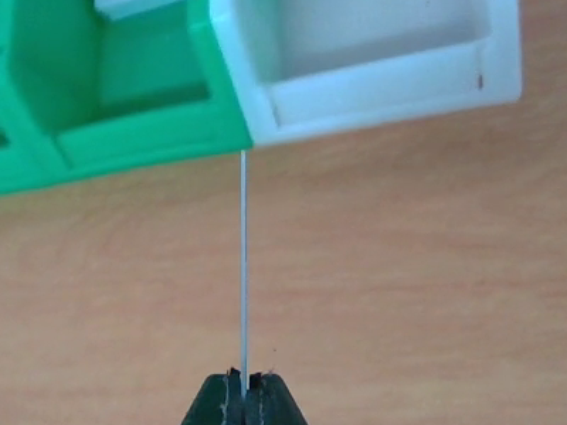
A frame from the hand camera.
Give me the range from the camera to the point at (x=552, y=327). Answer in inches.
9.6 inches
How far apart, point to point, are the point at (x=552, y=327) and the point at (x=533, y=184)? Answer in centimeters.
6.3 centimeters
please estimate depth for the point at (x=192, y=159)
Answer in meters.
0.317 meters
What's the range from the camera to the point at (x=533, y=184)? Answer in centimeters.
25.9 centimeters
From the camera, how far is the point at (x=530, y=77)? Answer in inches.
10.6 inches
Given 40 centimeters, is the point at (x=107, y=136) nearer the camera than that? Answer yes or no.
yes
